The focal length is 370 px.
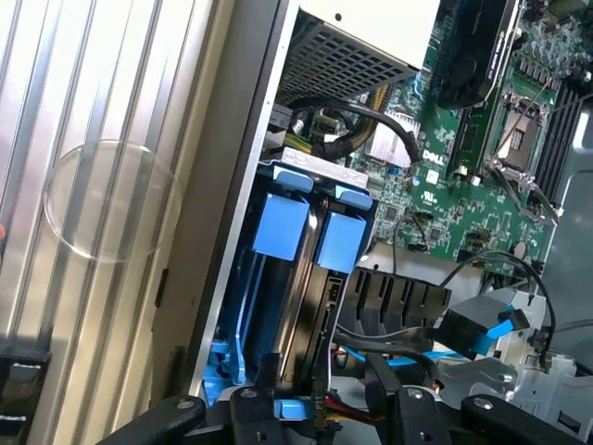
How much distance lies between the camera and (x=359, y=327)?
251mm

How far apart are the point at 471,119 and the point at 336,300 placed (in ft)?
0.881

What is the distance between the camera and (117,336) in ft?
0.965

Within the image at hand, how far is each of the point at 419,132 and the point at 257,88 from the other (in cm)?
24.6

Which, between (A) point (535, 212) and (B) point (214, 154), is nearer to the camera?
(B) point (214, 154)

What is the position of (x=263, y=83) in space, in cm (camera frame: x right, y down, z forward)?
(-1.2, -5.4, 13.8)

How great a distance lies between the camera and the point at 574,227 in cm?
40.9

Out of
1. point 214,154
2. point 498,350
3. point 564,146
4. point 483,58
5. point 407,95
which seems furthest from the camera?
point 564,146

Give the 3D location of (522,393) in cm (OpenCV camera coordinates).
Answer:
(20.4, 15.0, 32.5)

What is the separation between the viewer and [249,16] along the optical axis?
19.3 centimetres

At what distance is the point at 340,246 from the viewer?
17.3 centimetres

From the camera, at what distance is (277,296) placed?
0.181 meters

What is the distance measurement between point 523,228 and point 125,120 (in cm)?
42.4

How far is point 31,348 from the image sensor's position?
27.3 centimetres

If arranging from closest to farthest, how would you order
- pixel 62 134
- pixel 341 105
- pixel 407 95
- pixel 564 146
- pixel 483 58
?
pixel 341 105 < pixel 62 134 < pixel 483 58 < pixel 407 95 < pixel 564 146

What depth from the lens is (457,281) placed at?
1.339 feet

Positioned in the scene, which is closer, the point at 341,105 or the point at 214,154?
the point at 214,154

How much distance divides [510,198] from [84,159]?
1.245ft

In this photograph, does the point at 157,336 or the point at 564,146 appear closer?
the point at 157,336

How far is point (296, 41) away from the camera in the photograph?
166 millimetres

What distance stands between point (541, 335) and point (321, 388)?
0.221m

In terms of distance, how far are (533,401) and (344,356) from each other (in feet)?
0.719

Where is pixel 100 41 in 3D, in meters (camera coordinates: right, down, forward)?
(-0.143, -0.136, 0.264)
